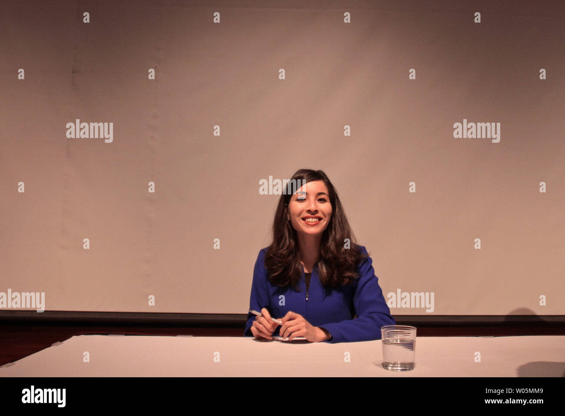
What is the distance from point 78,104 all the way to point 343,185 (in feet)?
6.32

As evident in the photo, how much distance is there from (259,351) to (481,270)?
2.36 metres

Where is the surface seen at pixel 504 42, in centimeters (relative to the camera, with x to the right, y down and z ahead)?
(156, -116, 310)

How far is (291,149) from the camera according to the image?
3064 millimetres

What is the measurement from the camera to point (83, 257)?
3023mm

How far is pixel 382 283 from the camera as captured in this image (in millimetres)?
3025

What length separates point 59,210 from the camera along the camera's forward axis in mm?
3047

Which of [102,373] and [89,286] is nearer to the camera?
[102,373]

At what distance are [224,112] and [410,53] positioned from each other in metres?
1.37

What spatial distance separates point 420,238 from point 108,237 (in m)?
2.14

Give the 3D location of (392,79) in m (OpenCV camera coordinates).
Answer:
(0.77, -0.90, 3.09)

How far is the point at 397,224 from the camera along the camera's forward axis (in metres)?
3.04

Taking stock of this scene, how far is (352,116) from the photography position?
121 inches

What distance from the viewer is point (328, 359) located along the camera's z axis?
107cm

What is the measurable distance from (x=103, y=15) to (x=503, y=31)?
111 inches

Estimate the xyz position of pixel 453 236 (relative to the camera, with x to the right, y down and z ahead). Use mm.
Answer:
(1176, 193, 3039)

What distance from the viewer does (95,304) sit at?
3.00m
